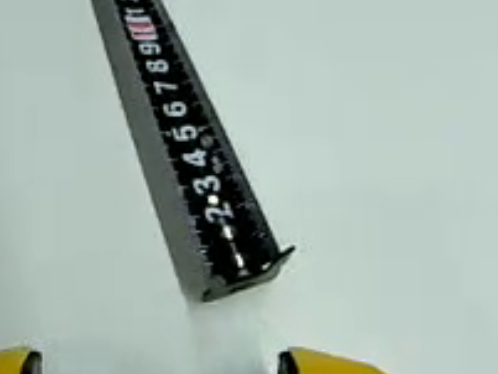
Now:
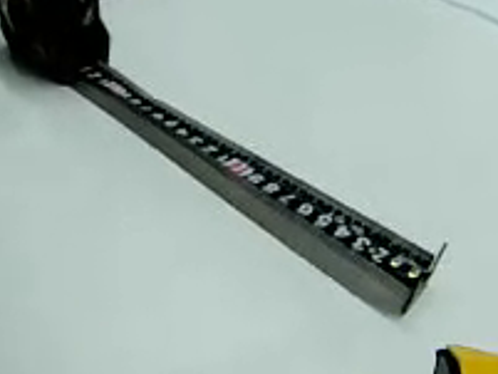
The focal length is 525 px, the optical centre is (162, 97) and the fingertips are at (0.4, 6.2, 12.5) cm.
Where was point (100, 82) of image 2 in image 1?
out of view
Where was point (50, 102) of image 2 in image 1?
out of view
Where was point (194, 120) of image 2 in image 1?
out of view
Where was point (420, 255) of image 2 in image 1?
[267, 243]
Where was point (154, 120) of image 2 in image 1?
out of view
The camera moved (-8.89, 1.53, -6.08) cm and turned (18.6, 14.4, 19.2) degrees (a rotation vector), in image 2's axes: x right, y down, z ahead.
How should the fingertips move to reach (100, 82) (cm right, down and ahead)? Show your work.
Match in image 1: out of view, so can't triangulate
Depth ≈ 31.7 cm
Right of the camera = (x - centre x) · depth / focal length = (100 - 162) · 31.7 / 525 = -3.7 cm
Down from the camera = (y - centre y) · depth / focal length = (82 - 97) · 31.7 / 525 = -0.9 cm
Offset = (right, down, depth) - fingertips = (-3.7, -0.9, 31.7) - (0.4, 6.2, 12.5) = (-4.1, -7.1, 19.2) cm
Between the fingers? no
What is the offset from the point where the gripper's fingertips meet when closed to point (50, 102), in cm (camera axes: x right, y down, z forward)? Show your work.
Match in image 1: out of view, so can't triangulate
Depth ≈ 31.3 cm
Right of the camera = (x - centre x) · depth / focal length = (50 - 162) · 31.3 / 525 = -6.7 cm
Down from the camera = (y - centre y) · depth / focal length = (102 - 97) · 31.3 / 525 = 0.3 cm
Offset = (right, down, depth) - fingertips = (-6.7, 0.3, 31.3) - (0.4, 6.2, 12.5) = (-7.1, -5.9, 18.8) cm
Between the fingers? no
